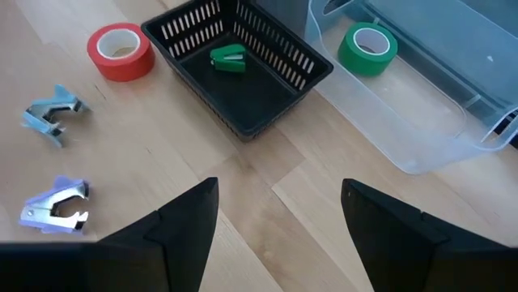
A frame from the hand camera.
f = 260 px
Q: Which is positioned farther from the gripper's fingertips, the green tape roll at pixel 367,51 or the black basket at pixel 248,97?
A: The green tape roll.
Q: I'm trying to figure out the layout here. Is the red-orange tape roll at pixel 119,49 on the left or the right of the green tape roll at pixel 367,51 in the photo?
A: Left.
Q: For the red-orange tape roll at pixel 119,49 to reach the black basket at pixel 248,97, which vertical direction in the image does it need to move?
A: Down.
